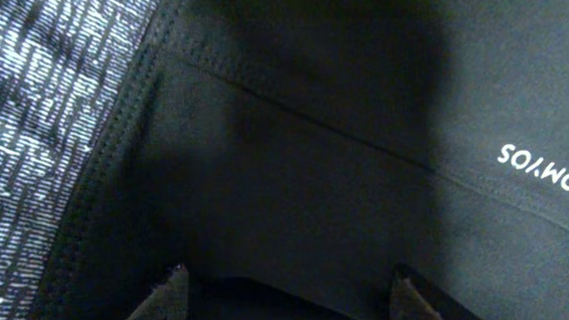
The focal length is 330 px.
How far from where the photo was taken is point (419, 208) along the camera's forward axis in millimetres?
112

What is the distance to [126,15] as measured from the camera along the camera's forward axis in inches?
3.63

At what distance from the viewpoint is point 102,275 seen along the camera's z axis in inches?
3.73

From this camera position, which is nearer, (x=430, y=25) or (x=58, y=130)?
(x=58, y=130)

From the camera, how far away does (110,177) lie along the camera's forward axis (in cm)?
9.2

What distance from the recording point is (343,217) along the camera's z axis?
107mm

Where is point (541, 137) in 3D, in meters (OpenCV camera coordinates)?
(0.096, -0.008, 0.122)

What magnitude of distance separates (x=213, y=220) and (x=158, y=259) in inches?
0.77

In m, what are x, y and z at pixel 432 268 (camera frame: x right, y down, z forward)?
(0.052, 0.038, 0.114)

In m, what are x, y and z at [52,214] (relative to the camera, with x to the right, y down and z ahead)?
(-0.066, 0.016, 0.091)

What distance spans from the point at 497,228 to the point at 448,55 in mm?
65

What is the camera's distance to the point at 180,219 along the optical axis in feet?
0.317

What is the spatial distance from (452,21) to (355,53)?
37 millimetres

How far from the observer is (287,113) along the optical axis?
0.338ft

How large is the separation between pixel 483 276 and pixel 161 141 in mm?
120

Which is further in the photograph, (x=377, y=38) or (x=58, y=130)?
(x=377, y=38)

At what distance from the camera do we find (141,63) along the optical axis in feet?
0.302

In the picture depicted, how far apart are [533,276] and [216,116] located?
5.17 inches

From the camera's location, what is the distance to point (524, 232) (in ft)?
0.398

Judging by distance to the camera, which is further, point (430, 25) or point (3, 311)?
point (430, 25)
